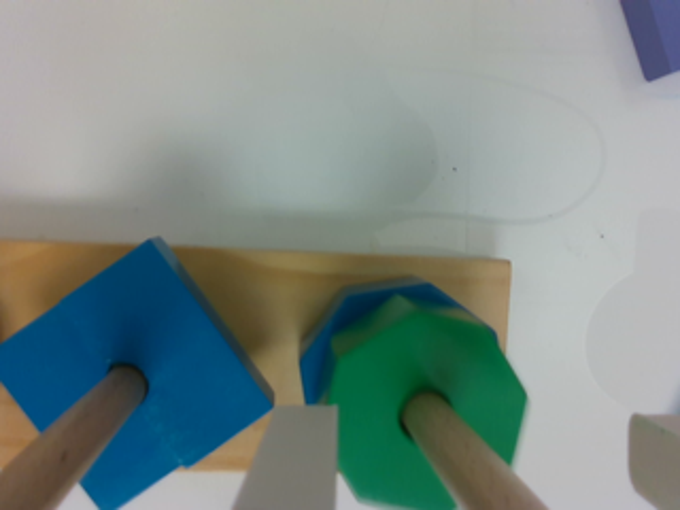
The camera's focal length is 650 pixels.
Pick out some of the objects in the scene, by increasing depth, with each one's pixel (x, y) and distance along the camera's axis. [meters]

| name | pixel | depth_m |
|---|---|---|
| green octagonal block | [402, 349] | 0.188 |
| blue square block | [145, 311] | 0.211 |
| blue square block | [353, 302] | 0.222 |
| wooden peg board | [268, 300] | 0.253 |

